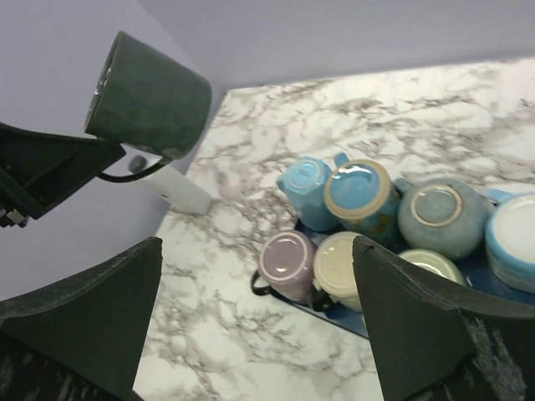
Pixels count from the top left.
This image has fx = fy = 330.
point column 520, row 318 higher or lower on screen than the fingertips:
Lower.
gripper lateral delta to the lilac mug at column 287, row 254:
3 cm to the right.
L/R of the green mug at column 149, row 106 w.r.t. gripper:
Left.
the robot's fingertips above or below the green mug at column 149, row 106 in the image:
Below.
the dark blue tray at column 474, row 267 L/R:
Right.
